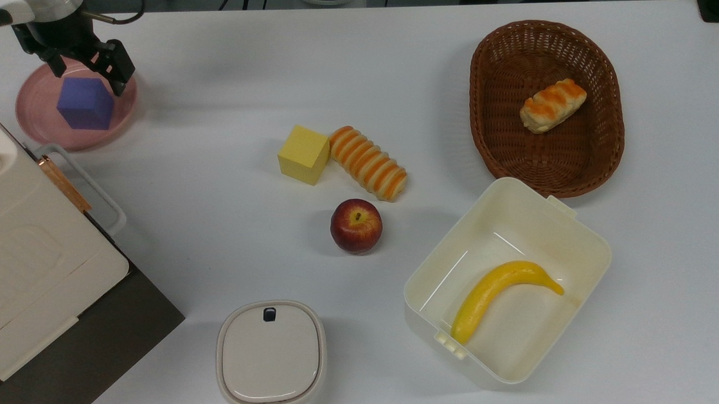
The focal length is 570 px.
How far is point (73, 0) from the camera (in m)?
0.67
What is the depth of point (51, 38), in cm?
69.7
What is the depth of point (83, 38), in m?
0.72
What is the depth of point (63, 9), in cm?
66.1
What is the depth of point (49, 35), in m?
0.69
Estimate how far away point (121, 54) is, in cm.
76.1
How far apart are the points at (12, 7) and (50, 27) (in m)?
0.05
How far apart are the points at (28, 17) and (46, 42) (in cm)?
5.7
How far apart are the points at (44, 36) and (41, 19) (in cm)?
4.1
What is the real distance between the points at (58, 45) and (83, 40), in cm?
3.0
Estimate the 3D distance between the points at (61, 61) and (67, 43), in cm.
13.1
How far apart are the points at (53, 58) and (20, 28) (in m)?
0.07
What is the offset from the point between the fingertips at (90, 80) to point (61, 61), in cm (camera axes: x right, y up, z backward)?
-3.7, 2.5, 1.1
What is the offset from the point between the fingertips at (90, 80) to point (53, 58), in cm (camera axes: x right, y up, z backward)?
-3.7, 2.3, 3.1
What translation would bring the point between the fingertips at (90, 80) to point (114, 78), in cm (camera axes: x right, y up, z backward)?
5.5, -0.8, 4.6
